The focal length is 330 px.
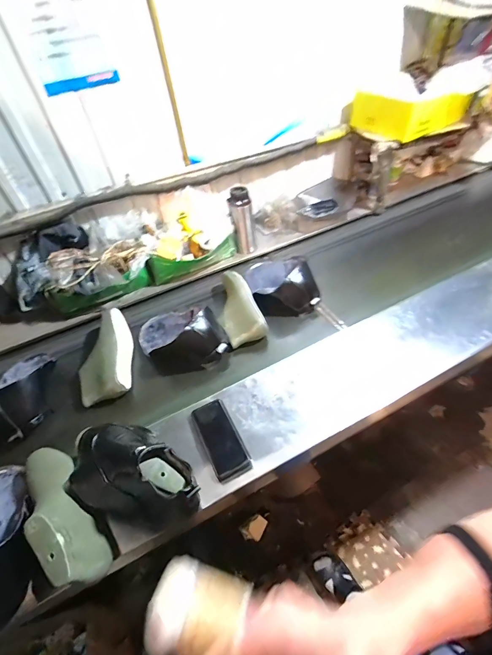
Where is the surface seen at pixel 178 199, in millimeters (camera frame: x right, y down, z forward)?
(-233, -441, 1130)

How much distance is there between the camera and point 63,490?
0.601 metres

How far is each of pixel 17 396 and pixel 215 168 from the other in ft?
3.005

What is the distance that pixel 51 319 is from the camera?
1087 millimetres

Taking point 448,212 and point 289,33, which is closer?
point 289,33

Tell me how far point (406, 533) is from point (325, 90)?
5.432 ft

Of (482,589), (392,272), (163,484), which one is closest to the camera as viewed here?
(482,589)

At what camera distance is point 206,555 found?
130.8cm

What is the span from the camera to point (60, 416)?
837 millimetres

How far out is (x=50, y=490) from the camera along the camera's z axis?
0.597m

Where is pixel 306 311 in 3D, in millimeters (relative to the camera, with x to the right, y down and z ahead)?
(185, -50, 1007)

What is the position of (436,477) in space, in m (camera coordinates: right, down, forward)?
(0.747, 0.591, 1.289)

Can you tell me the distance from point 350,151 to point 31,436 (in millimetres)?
1370

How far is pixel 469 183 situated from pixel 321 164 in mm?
549

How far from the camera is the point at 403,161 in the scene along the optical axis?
49.49 inches

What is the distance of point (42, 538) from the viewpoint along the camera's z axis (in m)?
0.496

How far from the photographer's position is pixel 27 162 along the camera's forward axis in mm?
904

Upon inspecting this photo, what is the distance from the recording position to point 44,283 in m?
1.016

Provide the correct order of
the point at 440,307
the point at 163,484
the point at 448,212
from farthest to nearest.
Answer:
the point at 448,212
the point at 440,307
the point at 163,484

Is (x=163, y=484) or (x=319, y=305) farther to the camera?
(x=319, y=305)

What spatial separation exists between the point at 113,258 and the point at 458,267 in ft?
4.331

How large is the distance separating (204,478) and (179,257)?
719 millimetres

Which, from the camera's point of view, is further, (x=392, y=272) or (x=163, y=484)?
(x=392, y=272)
